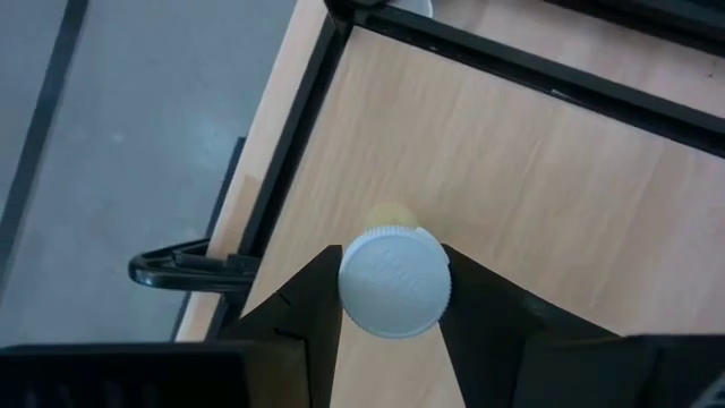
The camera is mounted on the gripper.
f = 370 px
Query: What is the distance between the camera and the white-capped yellowish bottle at pixel x=393, y=279? Answer in a sentence.
Result: The white-capped yellowish bottle at pixel x=393, y=279 sits 86 millimeters from the camera.
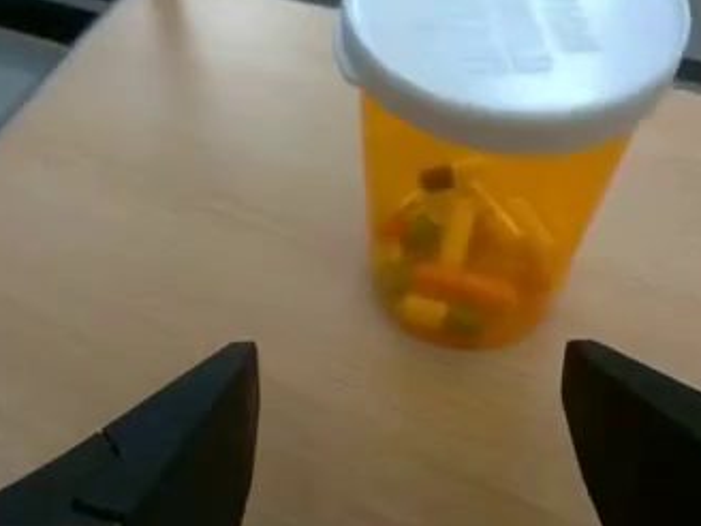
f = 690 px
Query: What is the distance between the camera and the wooden shelf at pixel x=67, y=246? Answer in a sentence.
Result: The wooden shelf at pixel x=67, y=246 sits 151 millimeters from the camera.
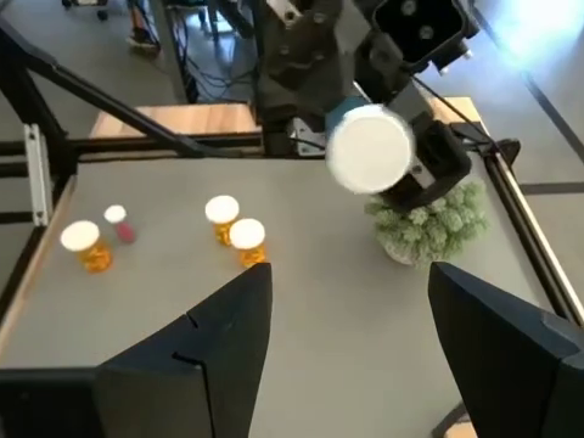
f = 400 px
Query: What is the distance between the camera and the plant ball at pixel x=428, y=225? Answer in a sentence.
Result: The plant ball at pixel x=428, y=225 sits 467 millimeters from the camera.
